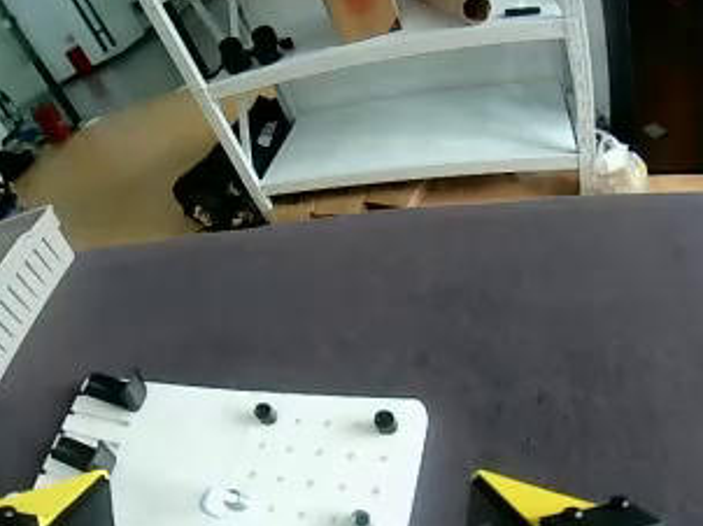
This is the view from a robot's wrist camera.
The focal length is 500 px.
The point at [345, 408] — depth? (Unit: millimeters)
Approximately 294 millimeters.
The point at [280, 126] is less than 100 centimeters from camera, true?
No.
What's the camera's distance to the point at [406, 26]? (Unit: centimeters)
Approximately 125.8 centimeters.
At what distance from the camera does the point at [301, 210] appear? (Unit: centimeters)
Approximately 172.3 centimeters.
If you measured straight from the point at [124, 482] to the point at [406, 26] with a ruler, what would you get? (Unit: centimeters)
Approximately 130.1 centimeters.
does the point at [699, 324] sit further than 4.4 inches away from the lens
Yes.
